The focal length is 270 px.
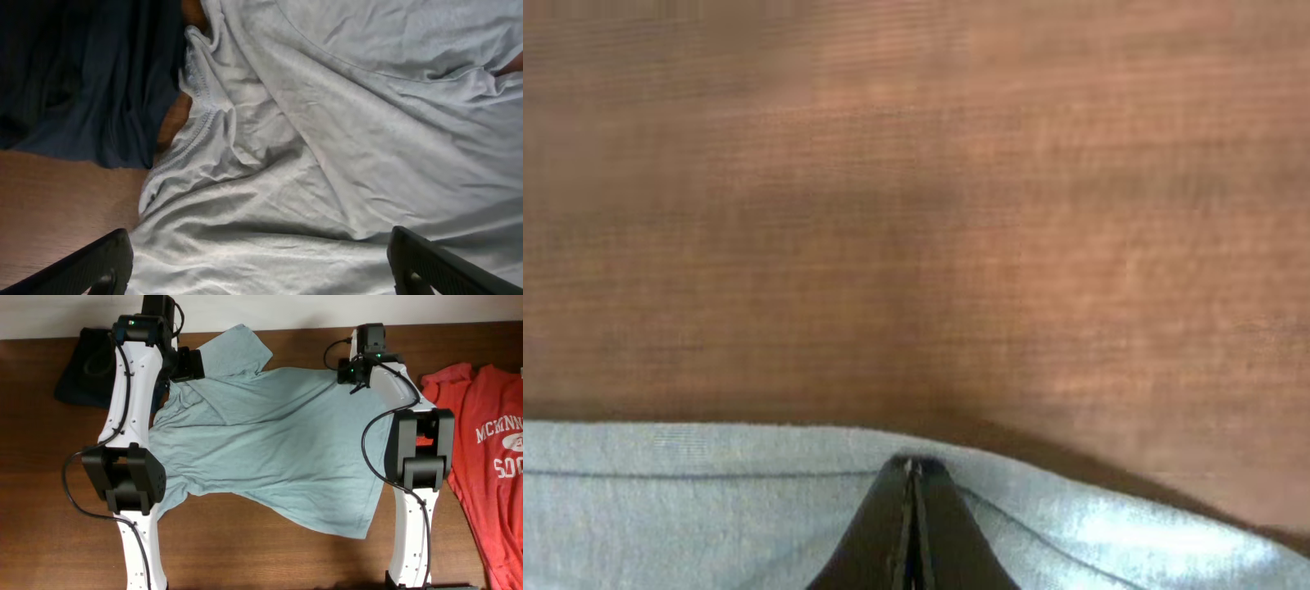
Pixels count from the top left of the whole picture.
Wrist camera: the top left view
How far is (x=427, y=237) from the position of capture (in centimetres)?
25.6

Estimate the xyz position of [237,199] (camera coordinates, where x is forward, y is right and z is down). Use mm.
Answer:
(239, -22, 46)

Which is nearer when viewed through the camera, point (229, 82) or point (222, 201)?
point (229, 82)

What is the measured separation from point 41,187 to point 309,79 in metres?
0.252

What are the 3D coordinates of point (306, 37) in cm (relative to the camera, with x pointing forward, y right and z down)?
(21.7, 3.6, -9.1)

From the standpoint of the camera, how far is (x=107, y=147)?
0.654 ft

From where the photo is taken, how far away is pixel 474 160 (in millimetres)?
245

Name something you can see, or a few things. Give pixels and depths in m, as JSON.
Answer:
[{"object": "dark garment", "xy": [75, 82], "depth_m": 0.176}]

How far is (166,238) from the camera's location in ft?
0.800

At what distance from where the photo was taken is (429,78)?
0.229m

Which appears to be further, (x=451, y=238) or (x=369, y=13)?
(x=451, y=238)

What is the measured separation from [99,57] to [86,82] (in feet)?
0.067

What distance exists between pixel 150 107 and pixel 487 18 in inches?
11.16

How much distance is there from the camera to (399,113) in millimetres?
233

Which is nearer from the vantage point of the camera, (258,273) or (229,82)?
(229,82)

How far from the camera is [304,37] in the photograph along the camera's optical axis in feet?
0.713

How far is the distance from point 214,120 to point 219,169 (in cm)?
4.3

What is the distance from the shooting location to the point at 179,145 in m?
0.229
